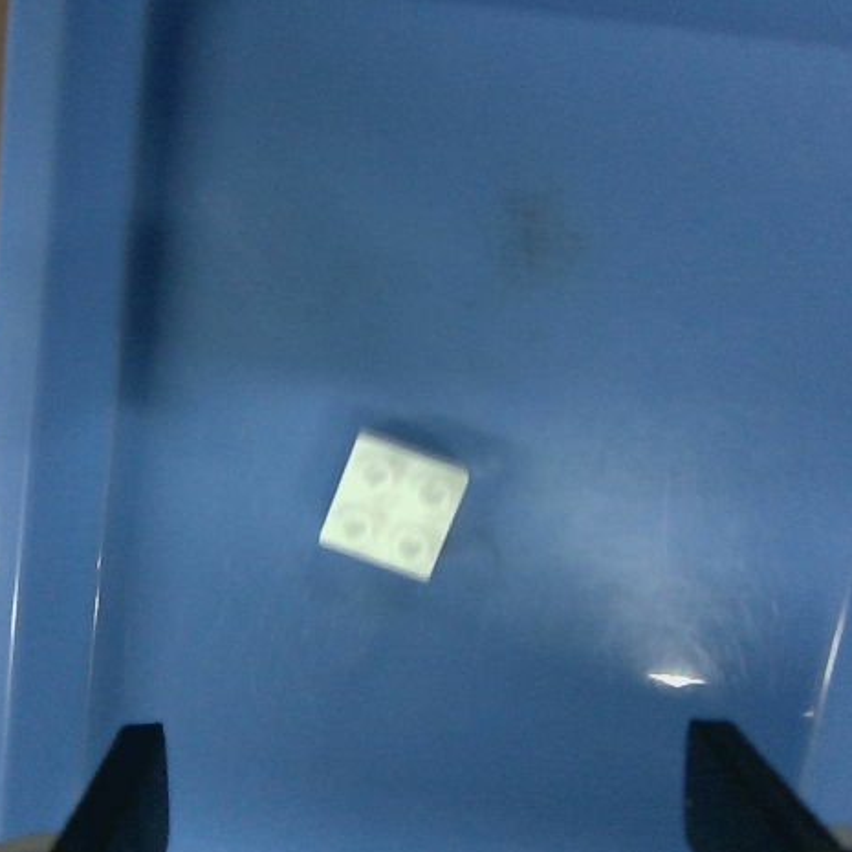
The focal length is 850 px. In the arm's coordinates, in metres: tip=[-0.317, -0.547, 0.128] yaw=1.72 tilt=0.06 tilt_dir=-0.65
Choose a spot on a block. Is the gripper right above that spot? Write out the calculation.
Block: pixel (396, 504)
Going straight down, the gripper lands at: (418, 558)
Offset right in the image ≈ -0.007 m
Offset up in the image ≈ 0.017 m
Image right, in the arm's axes = (cos(yaw), sin(yaw)) = (cos(1.72), sin(1.72)) = (-0.149, 0.989)
Image up, in the arm's axes = (-sin(yaw), cos(yaw)) = (-0.989, -0.149)
Move = offset right · image right + offset up · image up = -0.007 · (-0.149, 0.989) + 0.017 · (-0.989, -0.149) = (-0.016, -0.009) m
New position = tip + move = (-0.317, -0.547) + (-0.016, -0.009) = (-0.333, -0.556) m
Length of the move = √((-0.016)² + (-0.009)²) = 0.018 m
Lined up (within 0.02 m)? 0.018 < 0.02, so yes
